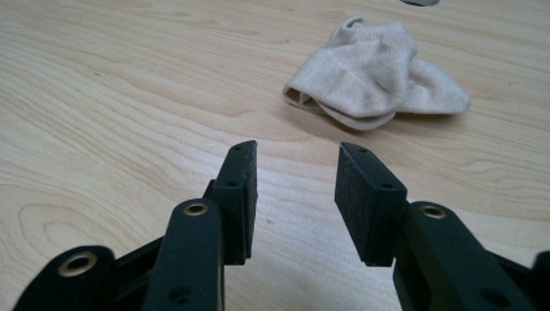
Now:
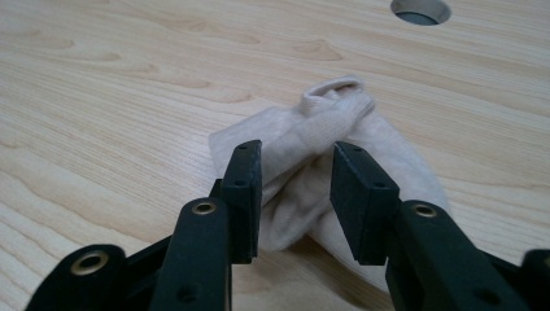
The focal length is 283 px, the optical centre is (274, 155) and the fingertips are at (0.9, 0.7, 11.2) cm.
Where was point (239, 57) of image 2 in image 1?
[278, 18]
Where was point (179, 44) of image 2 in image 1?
[233, 9]
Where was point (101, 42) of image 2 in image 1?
[173, 4]
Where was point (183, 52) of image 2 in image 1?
[236, 13]
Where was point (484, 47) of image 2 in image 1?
[463, 21]
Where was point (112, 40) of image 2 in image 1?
[181, 4]
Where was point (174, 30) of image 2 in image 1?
[228, 0]
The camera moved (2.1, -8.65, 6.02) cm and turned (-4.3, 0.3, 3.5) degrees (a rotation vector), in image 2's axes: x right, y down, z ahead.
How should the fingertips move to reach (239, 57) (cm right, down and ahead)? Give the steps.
In image 1: (278, 18)
Lens distortion: small
Without the rotation = (278, 18) rotated by (4.3, -0.3, -3.5) degrees = (267, -9)
Parallax in y = -9 - 57 = -66 px
Pixels from centre = -9 - 155 = -164 px
Depth = (focal length × move down - pixels from centre × move ahead) / parallax = (283 × (-8.65) - (-164) × 6.02) / (-66) = (-2447.95 - (-987.28)) / (-66) = -1460.67 / (-66) = 22.1 cm
Right of the camera = (x - centre x) × depth / focal length = (239 - 274) × 22.1 / 283 = -2.7 cm
Down from the camera = (y - centre y) × depth / focal length = (57 - 155) × 22.1 / 283 = -7.7 cm
From the fingertips = (right, down, depth) - fingertips = (-2.7, -7.7, 22.1) - (0.9, 0.7, 11.2) = (-3.6, -8.4, 10.9) cm
Between the fingers? no
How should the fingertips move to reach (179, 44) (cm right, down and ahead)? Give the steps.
In image 1: (233, 9)
Lens distortion: small
Without the rotation = (233, 9) rotated by (4.3, -0.3, -3.5) degrees = (220, -16)
Parallax in y = -16 - 44 = -60 px
Pixels from centre = -16 - 155 = -171 px
Depth = (focal length × move down - pixels from centre × move ahead) / parallax = (283 × (-8.65) - (-171) × 6.02) / (-60) = (-2447.95 - (-1029.42)) / (-60) = -1418.53 / (-60) = 23.6 cm
Right of the camera = (x - centre x) × depth / focal length = (179 - 274) × 23.6 / 283 = -7.9 cm
Down from the camera = (y - centre y) × depth / focal length = (44 - 155) × 23.6 / 283 = -9.3 cm
From the fingertips = (right, down, depth) - fingertips = (-7.9, -9.3, 23.6) - (0.9, 0.7, 11.2) = (-8.8, -10.0, 12.4) cm
Between the fingers? no
